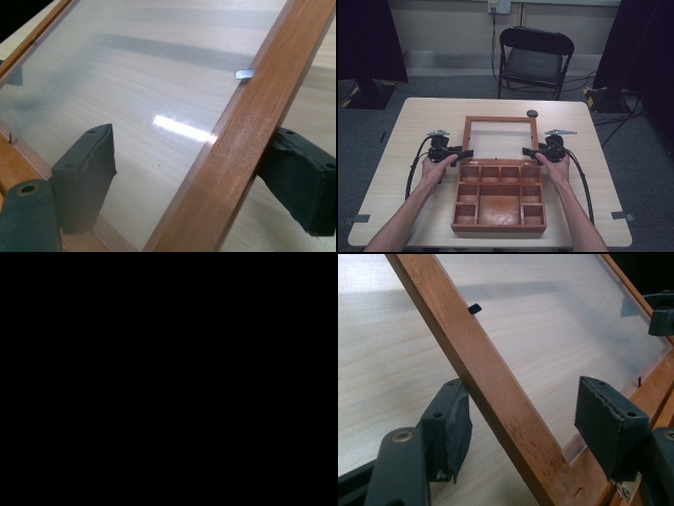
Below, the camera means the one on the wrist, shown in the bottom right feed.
5 centimeters — is the rail located at column 488, row 375 closer than that to the camera? Write 1 for yes and 0 for no.
Answer: 0
Is point column 395, row 358 further away from the camera than point column 537, row 474? Write 1 for yes and 0 for no.
Answer: 1
Point column 359, row 400 is how far from the camera? Reply in plain English.
Answer: Roughly 11.7 centimeters from the viewpoint.
How far does point column 420, row 494 lie from the point of view of this shot? Reply in plain English.
Answer: Point column 420, row 494 sits about 4.6 centimeters away.
What's the depth to point column 372, row 288? Reply in plain English.
Answer: That's 16.3 centimeters.
What's the distance from my viewpoint to point column 494, row 480? Reply in plain English.
Answer: Looks like 12.7 centimeters.
